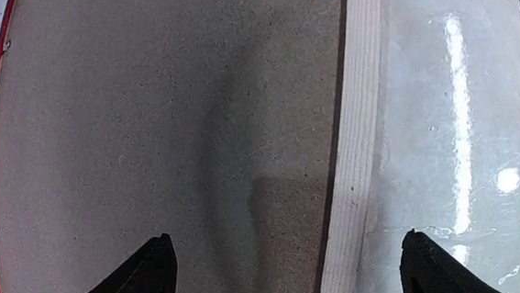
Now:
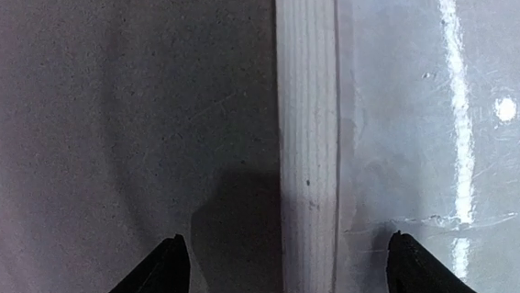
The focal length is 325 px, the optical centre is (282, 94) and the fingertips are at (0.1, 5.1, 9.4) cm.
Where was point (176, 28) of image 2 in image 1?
[268, 78]
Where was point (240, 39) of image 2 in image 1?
[314, 92]
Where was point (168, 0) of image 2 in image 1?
[264, 58]
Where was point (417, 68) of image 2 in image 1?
[426, 123]
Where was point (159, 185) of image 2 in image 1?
[237, 188]
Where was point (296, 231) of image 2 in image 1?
[340, 222]
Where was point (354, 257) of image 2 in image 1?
[372, 254]
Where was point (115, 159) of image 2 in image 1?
[201, 166]
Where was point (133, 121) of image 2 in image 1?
[224, 139]
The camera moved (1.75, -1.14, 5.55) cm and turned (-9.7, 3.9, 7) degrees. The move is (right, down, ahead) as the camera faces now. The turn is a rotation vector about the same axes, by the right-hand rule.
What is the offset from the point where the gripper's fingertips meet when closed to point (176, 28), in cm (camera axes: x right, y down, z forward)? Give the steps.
Match in image 1: (268, 78)
Lens distortion: too large to triangulate
Depth by eye: about 11.5 cm
Right of the camera: about -3.9 cm
Down from the camera: about -2.5 cm
From the fingertips = (right, down, depth) - fingertips = (-3.9, -2.5, 11.5) - (0.1, 5.1, 9.4) = (-4.0, -7.6, 2.1) cm
If I closed now, would that point be between the fingertips? no
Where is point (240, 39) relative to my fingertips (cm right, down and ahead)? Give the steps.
Match in image 1: (314, 92)
Lens distortion: small
Corrected for the turn = (314, 92) rotated by (9.7, -3.9, -7) degrees = (288, 34)
Parallax in x = 288 - 240 = 48 px
Pixels from centre = 288 - 282 = 6 px
Depth = (focal length * move right - pixels from centre * move ahead) / parallax = (325 * 1.75 - 6 * 5.55) / 48 = (568.75 - 33.3) / 48 = 535.45 / 48 = 11.2 cm
Right of the camera = (x - centre x) * depth / focal length = (240 - 282) * 11.2 / 325 = -1.4 cm
Down from the camera = (y - centre y) * depth / focal length = (39 - 94) * 11.2 / 325 = -1.9 cm
From the fingertips = (right, down, depth) - fingertips = (-1.4, -1.9, 11.2) - (0.1, 5.1, 9.4) = (-1.5, -7.0, 1.8) cm
If I closed now, would that point be between the fingertips? no
